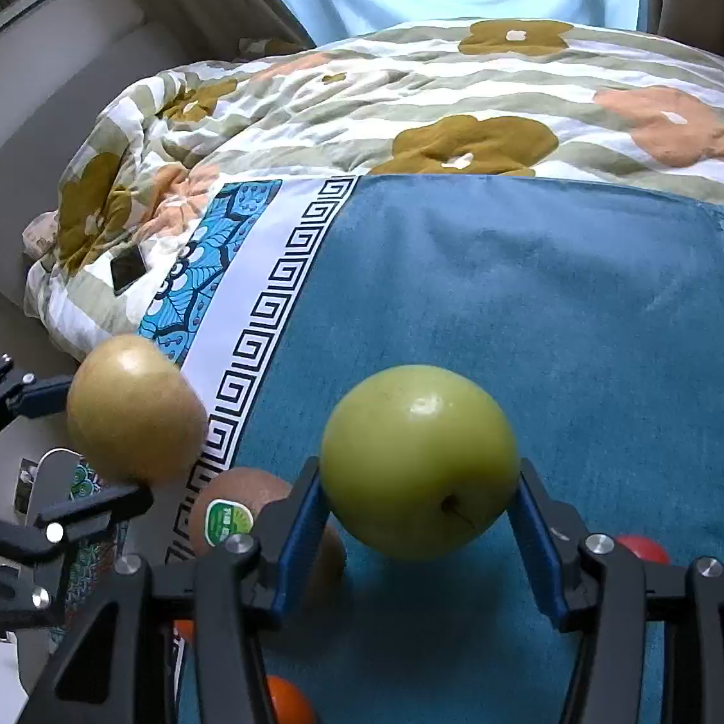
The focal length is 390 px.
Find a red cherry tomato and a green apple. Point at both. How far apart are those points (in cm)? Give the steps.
Red cherry tomato: at (651, 551), depth ≈ 10.1 cm
Green apple: at (420, 452), depth ≈ 8.6 cm
Difference across the image ≈ 8.6 cm
Depth difference = 10.1 - 8.6 = 1.5 cm
Distance = √(difference across the image² + depth difference²) = √(8.6² + 1.5²) = 8.7 cm
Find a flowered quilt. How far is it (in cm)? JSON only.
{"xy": [541, 99], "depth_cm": 52.9}
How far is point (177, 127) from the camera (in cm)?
71.3
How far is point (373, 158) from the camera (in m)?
0.57
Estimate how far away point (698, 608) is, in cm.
5.0
